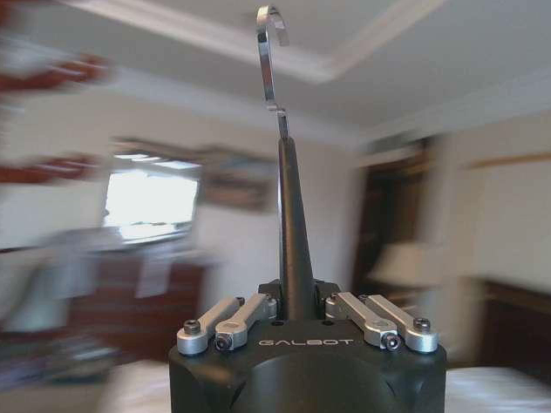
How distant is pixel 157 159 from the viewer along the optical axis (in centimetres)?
327.9

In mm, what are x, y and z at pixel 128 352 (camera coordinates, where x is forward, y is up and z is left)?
(2804, -1207, 1213)

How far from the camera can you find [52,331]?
2.634m

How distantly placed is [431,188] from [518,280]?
1.040m

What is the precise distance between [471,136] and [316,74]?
1292 mm

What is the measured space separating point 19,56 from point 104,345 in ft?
8.210

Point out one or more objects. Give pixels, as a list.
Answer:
- hanger [289,225]

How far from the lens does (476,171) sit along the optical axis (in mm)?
2552

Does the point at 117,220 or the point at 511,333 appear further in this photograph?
the point at 117,220

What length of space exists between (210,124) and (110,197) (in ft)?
3.875

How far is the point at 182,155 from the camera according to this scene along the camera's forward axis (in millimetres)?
3370

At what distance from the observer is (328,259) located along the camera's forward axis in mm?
3972

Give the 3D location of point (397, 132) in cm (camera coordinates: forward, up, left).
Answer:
(339.5, 73.8, -121.3)

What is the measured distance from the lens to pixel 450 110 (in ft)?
9.262

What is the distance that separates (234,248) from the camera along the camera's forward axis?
3.531 metres

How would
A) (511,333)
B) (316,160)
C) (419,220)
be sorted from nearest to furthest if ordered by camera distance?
(511,333)
(419,220)
(316,160)

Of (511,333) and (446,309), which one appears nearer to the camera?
(511,333)

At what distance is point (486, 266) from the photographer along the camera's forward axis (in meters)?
2.351
